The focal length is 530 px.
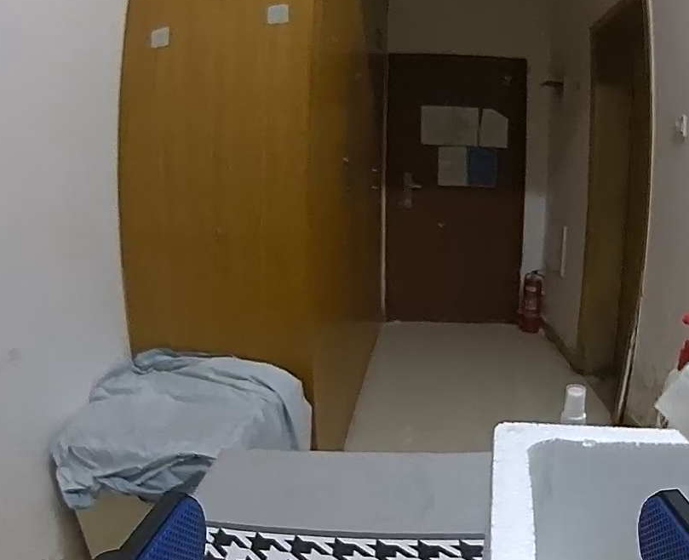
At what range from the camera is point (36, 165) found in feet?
3.52

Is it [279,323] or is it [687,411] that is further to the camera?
[279,323]

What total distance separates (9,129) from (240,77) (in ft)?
2.09

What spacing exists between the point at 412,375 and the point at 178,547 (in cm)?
283.7

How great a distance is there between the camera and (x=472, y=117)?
3.66 metres

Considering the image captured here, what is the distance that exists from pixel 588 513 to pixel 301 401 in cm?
121.1

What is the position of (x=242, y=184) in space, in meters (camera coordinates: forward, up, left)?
(1.410, 0.264, 0.283)

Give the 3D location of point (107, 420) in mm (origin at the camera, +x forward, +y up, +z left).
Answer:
(1173, -324, 595)

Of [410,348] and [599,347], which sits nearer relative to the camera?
[599,347]

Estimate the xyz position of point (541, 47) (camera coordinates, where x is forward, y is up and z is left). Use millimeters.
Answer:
(3477, 1795, -1400)

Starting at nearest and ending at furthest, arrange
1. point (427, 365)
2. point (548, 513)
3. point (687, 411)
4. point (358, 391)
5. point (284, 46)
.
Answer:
point (687, 411), point (548, 513), point (284, 46), point (358, 391), point (427, 365)

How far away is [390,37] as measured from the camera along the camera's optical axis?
365.1 cm

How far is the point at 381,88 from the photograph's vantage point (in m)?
3.38

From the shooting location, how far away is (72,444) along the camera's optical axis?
3.519ft

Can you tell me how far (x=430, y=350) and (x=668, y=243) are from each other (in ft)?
6.04

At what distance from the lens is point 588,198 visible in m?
2.62

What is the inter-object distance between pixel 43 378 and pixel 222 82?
35.15 inches

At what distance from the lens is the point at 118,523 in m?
1.05

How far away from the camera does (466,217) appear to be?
379.4 centimetres

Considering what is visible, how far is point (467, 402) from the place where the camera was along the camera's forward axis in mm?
2478

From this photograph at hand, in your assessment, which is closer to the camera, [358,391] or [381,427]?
[381,427]

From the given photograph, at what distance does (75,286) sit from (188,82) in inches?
24.87

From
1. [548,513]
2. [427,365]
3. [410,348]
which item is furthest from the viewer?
[410,348]
